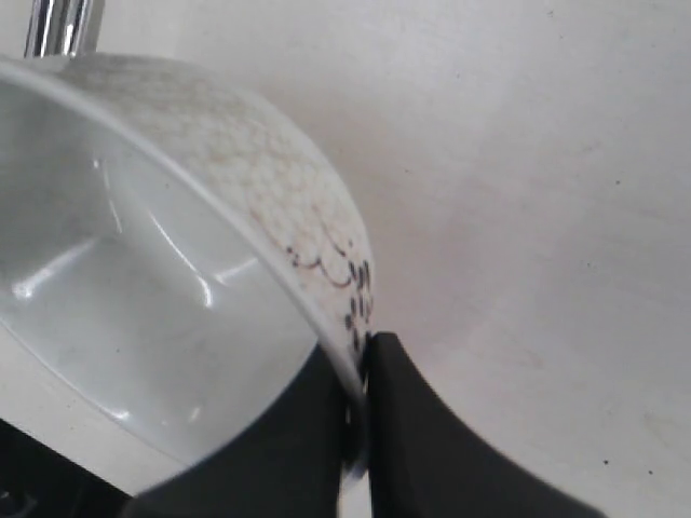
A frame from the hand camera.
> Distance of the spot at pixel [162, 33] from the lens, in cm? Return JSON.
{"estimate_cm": 17.8}
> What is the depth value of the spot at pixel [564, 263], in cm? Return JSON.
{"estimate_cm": 15.9}
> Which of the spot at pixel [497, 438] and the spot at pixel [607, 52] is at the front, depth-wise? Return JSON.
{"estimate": "spot at pixel [607, 52]"}
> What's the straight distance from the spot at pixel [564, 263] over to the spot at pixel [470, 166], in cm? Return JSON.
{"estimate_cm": 4.0}
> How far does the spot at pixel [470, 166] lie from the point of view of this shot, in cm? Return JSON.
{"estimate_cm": 15.6}
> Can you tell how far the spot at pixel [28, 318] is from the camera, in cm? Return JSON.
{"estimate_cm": 15.3}
